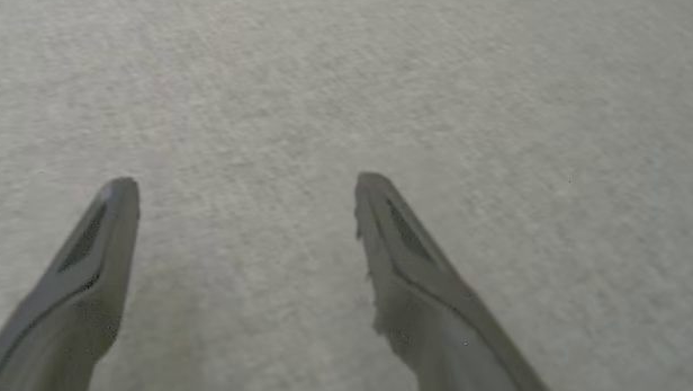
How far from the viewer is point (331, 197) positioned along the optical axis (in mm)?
127

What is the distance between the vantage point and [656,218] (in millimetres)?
150

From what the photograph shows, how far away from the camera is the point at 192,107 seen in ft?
0.441

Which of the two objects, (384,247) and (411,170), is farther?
(411,170)

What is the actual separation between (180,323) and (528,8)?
0.550ft

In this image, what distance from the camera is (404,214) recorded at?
0.094m

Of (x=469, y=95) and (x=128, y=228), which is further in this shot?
(x=469, y=95)

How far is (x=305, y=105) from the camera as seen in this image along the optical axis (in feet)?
0.473

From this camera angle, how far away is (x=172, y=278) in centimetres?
10.5

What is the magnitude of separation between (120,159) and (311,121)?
49mm

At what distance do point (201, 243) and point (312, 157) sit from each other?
0.119 feet

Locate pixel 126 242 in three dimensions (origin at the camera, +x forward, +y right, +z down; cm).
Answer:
(8.9, -3.7, 0.8)

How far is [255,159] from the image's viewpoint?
0.421 feet

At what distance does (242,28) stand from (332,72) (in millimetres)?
32

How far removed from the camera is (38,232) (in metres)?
0.103

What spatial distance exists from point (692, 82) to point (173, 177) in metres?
0.172

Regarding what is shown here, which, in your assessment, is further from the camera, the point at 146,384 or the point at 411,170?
the point at 411,170

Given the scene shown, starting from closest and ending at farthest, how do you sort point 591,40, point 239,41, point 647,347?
1. point 647,347
2. point 239,41
3. point 591,40

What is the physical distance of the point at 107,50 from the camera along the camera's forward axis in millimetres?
142

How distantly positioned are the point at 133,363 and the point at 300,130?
2.71 inches

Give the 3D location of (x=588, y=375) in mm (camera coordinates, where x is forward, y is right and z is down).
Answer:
(118, 45, 34)

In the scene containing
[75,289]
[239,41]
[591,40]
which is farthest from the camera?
[591,40]

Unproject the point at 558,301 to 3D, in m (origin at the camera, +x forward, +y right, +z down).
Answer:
(0.126, 0.043, 0.022)
